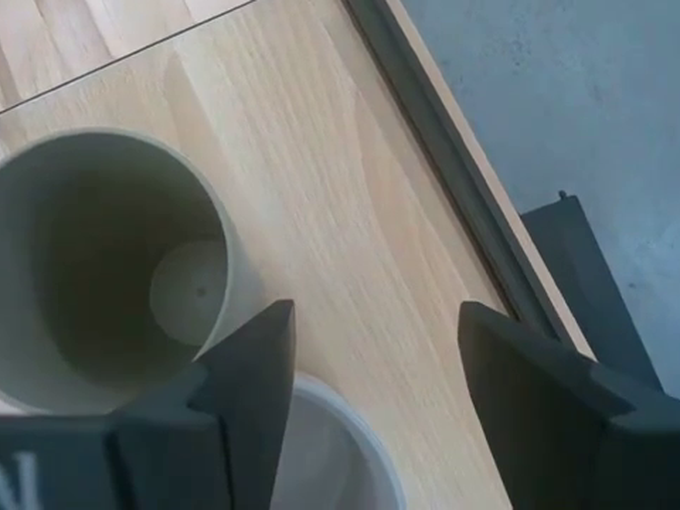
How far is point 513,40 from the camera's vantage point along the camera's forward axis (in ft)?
4.160

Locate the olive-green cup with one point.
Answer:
(87, 269)

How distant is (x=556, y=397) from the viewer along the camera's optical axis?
0.230 feet

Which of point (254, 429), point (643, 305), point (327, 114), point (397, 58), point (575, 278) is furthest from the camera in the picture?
point (643, 305)

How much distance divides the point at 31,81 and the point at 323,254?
239 mm

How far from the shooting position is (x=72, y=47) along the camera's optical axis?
1.015ft

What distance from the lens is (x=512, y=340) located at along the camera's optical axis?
0.084 meters

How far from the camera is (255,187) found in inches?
10.21

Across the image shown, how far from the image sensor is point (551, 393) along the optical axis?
0.071 m

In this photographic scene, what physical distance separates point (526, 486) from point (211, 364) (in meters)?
0.057

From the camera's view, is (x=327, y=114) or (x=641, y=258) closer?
(x=327, y=114)

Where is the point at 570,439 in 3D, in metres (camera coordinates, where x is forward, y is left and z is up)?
(0.067, -0.033, -0.027)

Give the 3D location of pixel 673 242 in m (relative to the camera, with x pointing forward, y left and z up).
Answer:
(1.210, -0.866, 0.031)

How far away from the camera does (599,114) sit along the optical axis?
125.2 cm

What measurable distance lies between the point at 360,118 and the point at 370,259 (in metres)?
0.084

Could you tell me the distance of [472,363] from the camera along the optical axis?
0.098 m

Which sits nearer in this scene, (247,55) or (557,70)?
(247,55)
